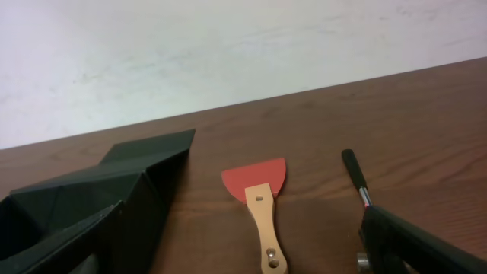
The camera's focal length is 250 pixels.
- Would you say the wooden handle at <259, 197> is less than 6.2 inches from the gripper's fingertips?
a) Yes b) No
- b
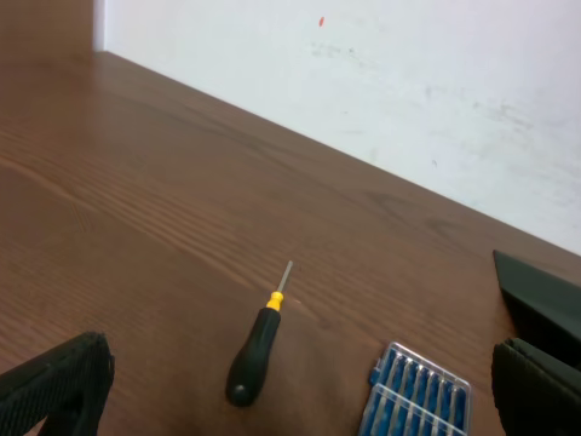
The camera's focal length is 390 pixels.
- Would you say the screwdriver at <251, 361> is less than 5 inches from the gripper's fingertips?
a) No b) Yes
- a
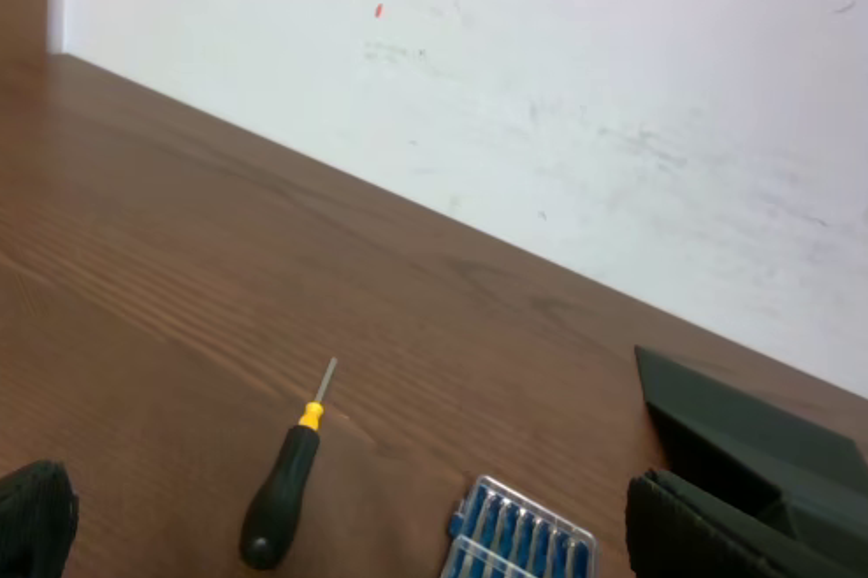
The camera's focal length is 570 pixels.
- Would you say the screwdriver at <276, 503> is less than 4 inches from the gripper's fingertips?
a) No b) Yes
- a
